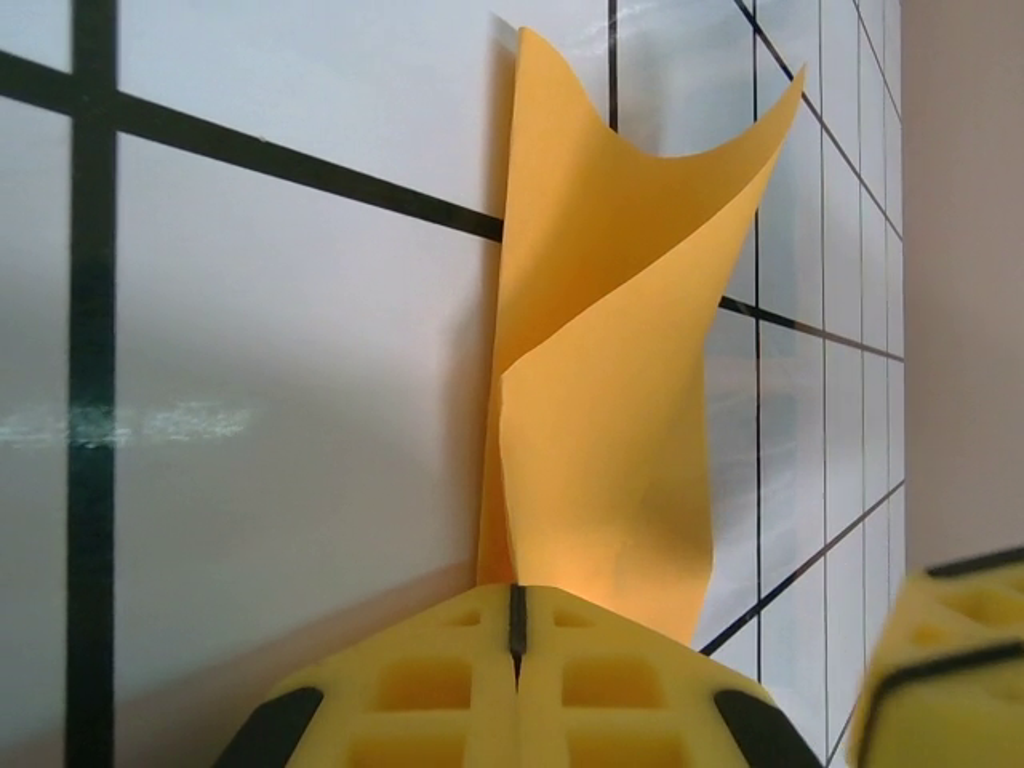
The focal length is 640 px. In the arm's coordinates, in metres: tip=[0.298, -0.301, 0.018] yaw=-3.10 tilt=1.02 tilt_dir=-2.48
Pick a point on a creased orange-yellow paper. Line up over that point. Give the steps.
Creased orange-yellow paper: pixel (624, 239)
Spot straight below the gripper: (467, 606)
Offset right in the picture ~ 0.036 m
Offset up in the picture ~ 0.066 m
Picture right, in the arm's axes = (cos(yaw), sin(yaw)) = (cos(-3.10), sin(-3.10)) = (-0.999, -0.042)
Picture up, in the arm's axes = (-sin(yaw), cos(yaw)) = (0.042, -0.999)
Move = offset right * picture right + offset up * picture up = 0.036 * (-0.999, -0.042) + 0.066 * (0.042, -0.999) = (-0.033, -0.067) m
Goal = tip + move = (0.298, -0.301) + (-0.033, -0.067) = (0.265, -0.368) m
Length of the move = sqrt((-0.033)**2 + (-0.067)**2) = 0.075 m
Already lined up (within 0.02 m)? 0.075 >= 0.02, so no
